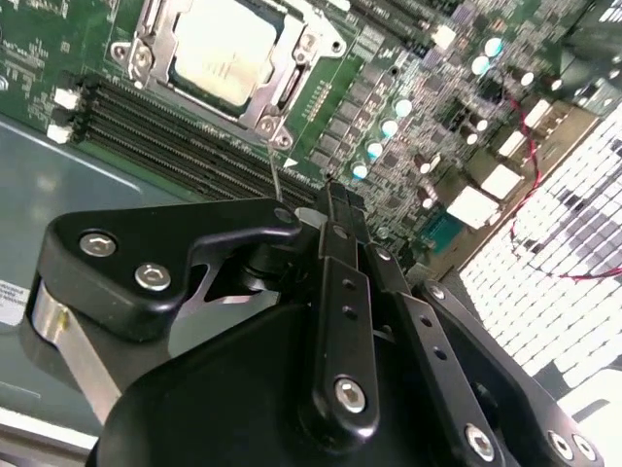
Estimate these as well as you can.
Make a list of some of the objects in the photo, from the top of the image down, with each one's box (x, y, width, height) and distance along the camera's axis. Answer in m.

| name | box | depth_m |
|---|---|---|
| green computer motherboard | [0, 0, 586, 269] | 0.196 |
| silver computer processor | [110, 0, 237, 149] | 0.189 |
| black memory slot | [95, 80, 222, 125] | 0.229 |
| red and black wire | [508, 97, 114, 184] | 0.196 |
| black memory slot | [91, 102, 182, 95] | 0.215 |
| black memory slot | [89, 116, 168, 82] | 0.229 |

